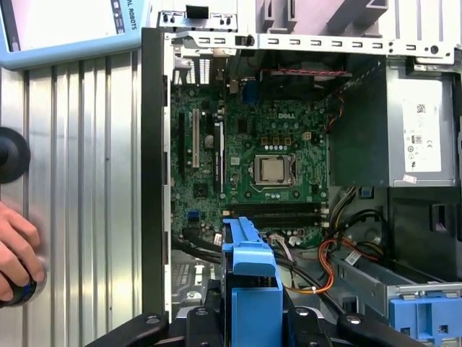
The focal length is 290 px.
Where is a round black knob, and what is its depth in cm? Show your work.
Location: (15, 152)
Endpoints: (15, 131), (15, 180)
Size in pixels = 180 - 131 = 49 px
Real size ≈ 7.2 cm
Distance from the camera = focal length * real size / size in pixels = 290 * 7.2 / 49 = 42.6 cm
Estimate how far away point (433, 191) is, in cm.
36.6
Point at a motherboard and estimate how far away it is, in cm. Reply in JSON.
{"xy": [249, 158], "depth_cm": 43.6}
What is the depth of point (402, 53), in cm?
29.6
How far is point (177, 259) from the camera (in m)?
0.42
